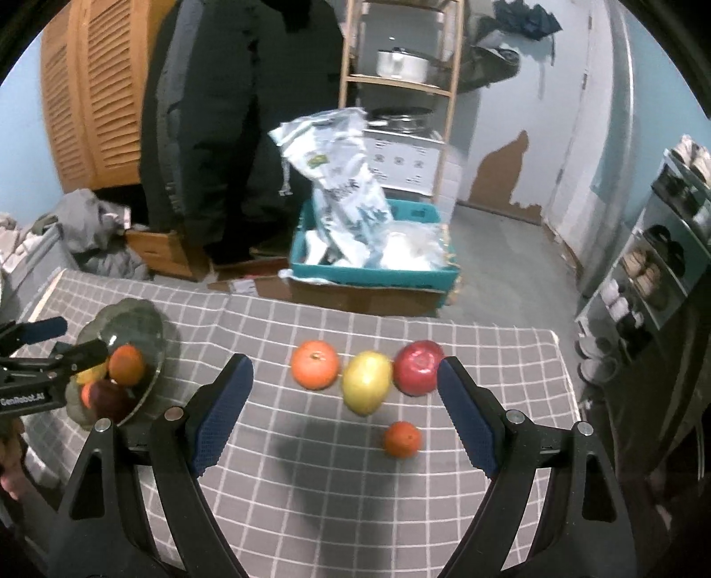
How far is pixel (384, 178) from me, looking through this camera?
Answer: approx. 71 centimetres
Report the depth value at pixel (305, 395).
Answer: approx. 34 centimetres
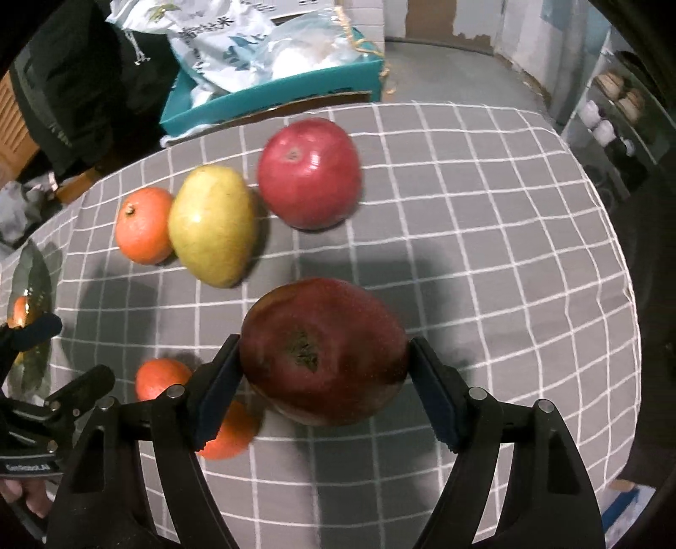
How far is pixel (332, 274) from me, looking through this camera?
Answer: approx. 18 centimetres
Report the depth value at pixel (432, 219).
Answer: approx. 18 centimetres
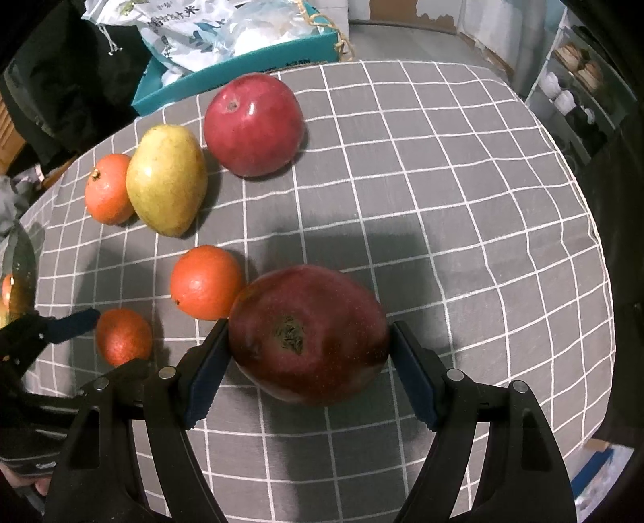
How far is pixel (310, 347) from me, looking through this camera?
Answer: approx. 8 centimetres
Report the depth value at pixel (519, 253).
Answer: approx. 13 centimetres
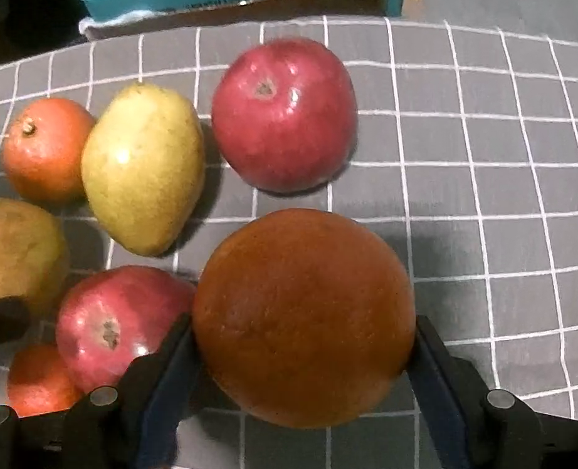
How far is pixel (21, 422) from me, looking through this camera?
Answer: approx. 7 centimetres
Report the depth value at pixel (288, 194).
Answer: approx. 20 centimetres
